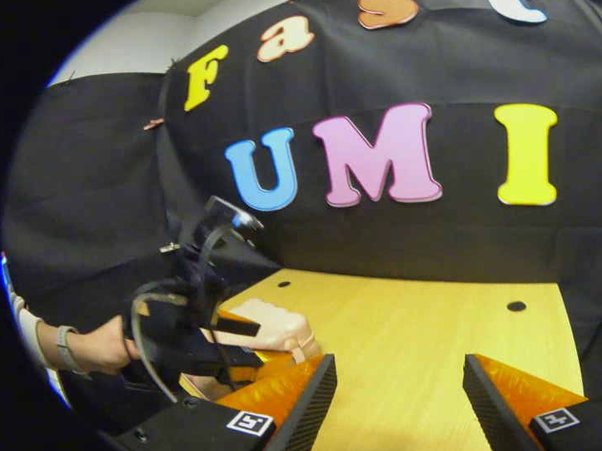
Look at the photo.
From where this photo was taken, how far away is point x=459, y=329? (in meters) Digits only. 0.511
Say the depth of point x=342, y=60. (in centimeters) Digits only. 69.3
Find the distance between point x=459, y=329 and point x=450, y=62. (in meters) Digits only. 0.809
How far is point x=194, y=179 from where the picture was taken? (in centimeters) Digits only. 123.1
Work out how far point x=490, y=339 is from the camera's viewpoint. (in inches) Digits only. 16.9
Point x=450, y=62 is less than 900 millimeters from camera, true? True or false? True.
